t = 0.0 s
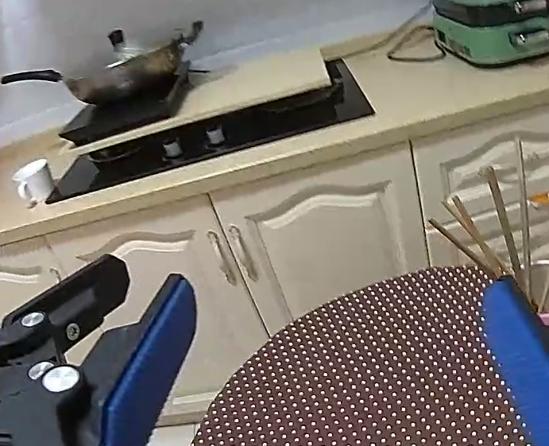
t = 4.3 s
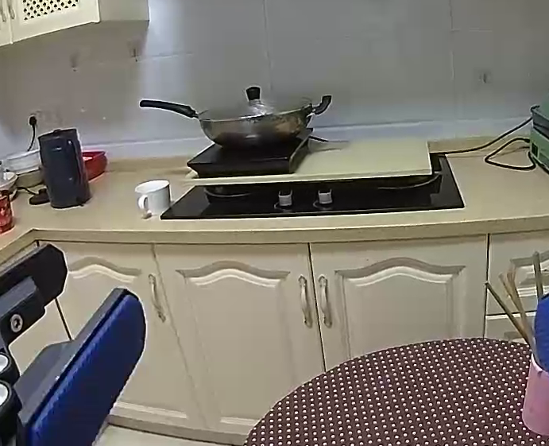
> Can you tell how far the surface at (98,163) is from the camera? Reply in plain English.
I'd say 173.9 cm.
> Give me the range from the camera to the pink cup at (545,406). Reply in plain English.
The camera is 50.8 cm from the pink cup at (545,406).
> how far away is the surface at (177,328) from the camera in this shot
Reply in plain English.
130.1 cm from the camera.
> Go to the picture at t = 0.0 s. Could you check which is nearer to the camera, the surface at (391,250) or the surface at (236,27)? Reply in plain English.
It looks like the surface at (391,250) is nearer.
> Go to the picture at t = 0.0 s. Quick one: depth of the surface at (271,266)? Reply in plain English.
Maybe 104.2 cm.
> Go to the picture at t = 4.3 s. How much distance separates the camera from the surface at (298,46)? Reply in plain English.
I'd estimate 148.9 cm.
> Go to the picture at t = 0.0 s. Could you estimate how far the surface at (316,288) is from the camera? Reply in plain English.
The surface at (316,288) sits about 107.9 cm away.
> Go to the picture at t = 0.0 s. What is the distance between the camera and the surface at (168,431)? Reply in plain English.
Close to 138.2 cm.
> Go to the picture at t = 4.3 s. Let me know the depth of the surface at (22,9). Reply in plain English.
133.8 cm from the camera.
